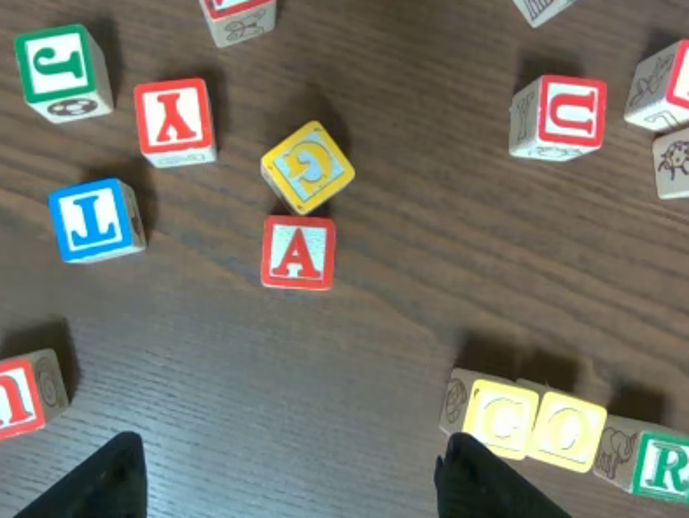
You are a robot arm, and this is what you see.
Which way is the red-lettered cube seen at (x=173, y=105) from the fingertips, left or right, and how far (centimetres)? left: 4.8 centimetres
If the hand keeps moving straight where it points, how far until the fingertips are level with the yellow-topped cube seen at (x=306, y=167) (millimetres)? ~164 millimetres
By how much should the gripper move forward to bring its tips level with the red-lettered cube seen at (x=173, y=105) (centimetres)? ~17.3 centimetres
